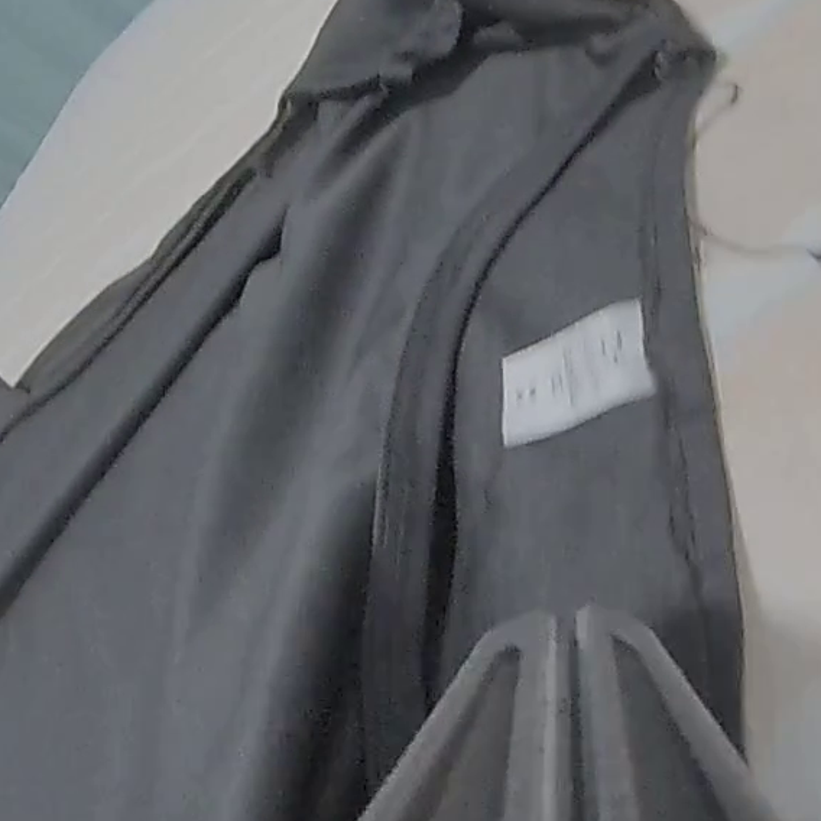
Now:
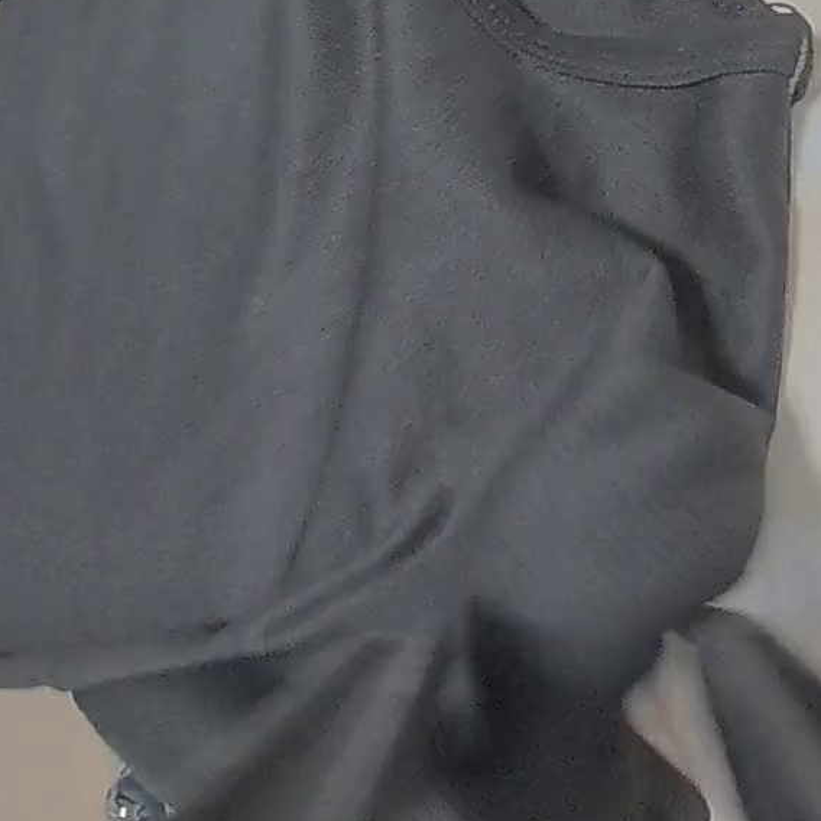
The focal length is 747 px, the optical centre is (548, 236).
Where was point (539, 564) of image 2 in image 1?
out of view
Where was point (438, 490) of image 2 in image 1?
out of view
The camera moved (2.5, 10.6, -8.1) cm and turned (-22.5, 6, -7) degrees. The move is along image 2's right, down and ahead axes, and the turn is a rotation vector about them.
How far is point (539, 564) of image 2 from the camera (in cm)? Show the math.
In image 1: out of view, so can't triangulate
Estimated depth ≈ 13.2 cm
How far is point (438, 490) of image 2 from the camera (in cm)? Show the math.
In image 1: out of view, so can't triangulate
Estimated depth ≈ 14.9 cm
